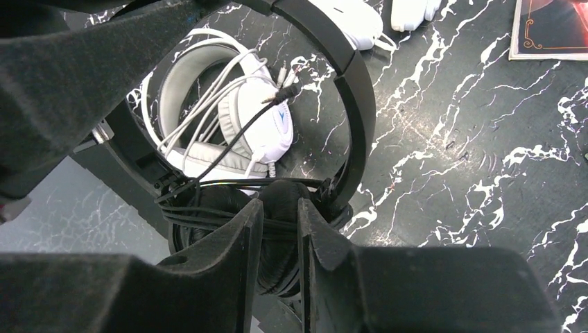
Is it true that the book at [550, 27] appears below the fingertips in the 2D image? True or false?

False.

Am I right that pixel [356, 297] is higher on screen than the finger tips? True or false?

False.

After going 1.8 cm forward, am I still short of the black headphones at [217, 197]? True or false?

true

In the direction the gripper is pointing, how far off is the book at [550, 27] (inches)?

9.3 in in the pointing direction.

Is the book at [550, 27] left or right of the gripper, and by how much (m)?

Estimate: 0.285 m right.

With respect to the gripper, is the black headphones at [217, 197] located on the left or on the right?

I'd say left.

